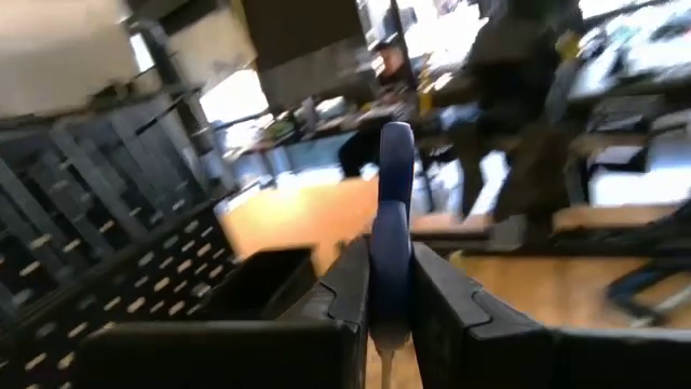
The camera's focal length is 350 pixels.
**Question:** How far is point (149, 260) located from point (549, 356) in inches? A rough figure will do. Digits only.
**Answer:** 12

**Question:** Work out how far point (558, 306) is from the camera's viewpoint. I need it in inches. A rough figure will do. Digits only.
**Answer:** 21

**Question:** Could you figure out which of point (240, 226) and point (149, 260) is farther away?
**Answer:** point (240, 226)

